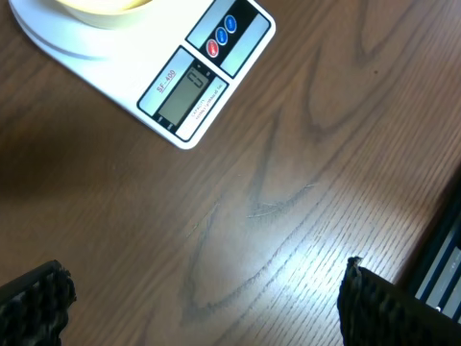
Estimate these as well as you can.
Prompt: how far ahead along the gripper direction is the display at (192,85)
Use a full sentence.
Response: Measured along the approach axis, the fingertips are short of the display at (192,85) by 0.212 m.

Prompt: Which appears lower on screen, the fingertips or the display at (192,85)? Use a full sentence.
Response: In the shot, the fingertips appear lower than the display at (192,85).

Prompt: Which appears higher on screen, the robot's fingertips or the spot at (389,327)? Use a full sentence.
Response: The robot's fingertips are higher in the shot.

